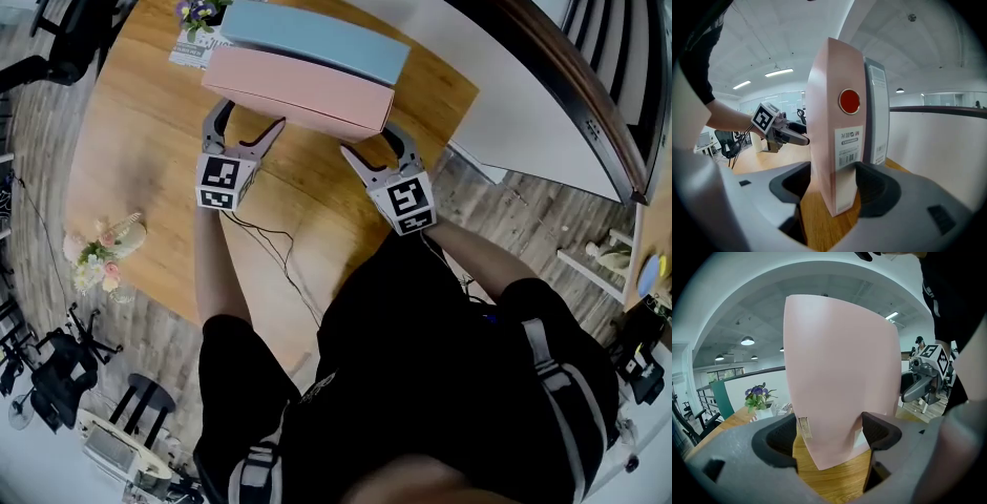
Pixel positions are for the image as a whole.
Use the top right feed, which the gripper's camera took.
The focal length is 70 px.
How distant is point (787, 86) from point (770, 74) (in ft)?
4.361

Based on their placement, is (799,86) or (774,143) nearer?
(774,143)

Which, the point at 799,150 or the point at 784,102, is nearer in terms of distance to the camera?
the point at 799,150

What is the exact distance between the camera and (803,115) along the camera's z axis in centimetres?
151.8

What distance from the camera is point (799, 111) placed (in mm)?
1532

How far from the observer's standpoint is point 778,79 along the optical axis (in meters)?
3.206

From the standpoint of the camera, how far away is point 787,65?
2744 millimetres

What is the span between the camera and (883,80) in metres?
0.109

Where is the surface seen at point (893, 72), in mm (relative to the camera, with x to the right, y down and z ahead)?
(3807, -3206, 3274)

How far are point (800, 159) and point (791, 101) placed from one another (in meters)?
4.069

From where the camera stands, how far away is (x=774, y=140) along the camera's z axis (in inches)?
7.01

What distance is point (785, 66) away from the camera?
2712 millimetres

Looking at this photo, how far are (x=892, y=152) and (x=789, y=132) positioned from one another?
0.433 m

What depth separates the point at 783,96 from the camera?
136.40 inches

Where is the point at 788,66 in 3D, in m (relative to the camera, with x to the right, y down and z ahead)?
(-2.193, -2.875, 2.813)

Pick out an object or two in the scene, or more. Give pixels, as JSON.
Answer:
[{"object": "blue box", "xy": [876, 114]}]

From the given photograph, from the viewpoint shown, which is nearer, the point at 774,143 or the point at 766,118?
the point at 766,118

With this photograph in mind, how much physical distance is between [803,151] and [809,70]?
176.20 inches
